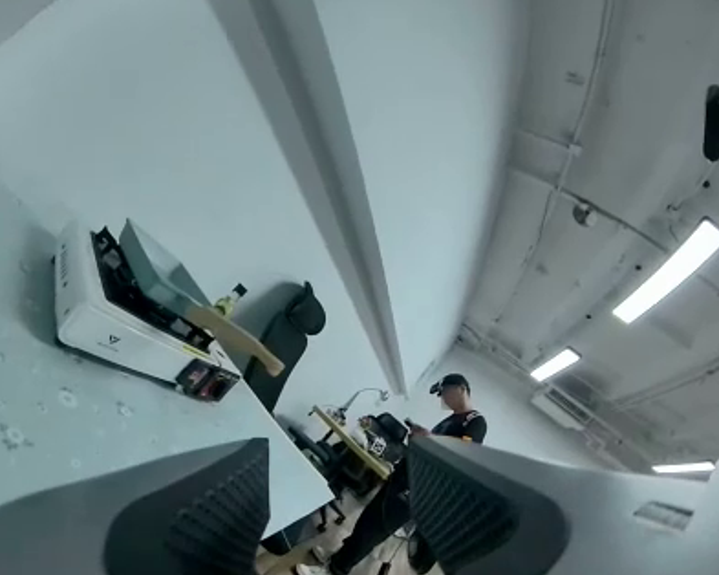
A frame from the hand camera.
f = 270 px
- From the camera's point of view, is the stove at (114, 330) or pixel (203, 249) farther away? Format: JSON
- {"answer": "pixel (203, 249)"}
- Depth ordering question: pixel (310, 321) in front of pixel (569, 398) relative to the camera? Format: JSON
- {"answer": true}
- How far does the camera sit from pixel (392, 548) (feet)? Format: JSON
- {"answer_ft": 5.7}
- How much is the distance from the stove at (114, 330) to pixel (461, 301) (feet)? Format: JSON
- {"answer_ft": 11.5}
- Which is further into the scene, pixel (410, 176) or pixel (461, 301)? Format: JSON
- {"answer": "pixel (461, 301)"}
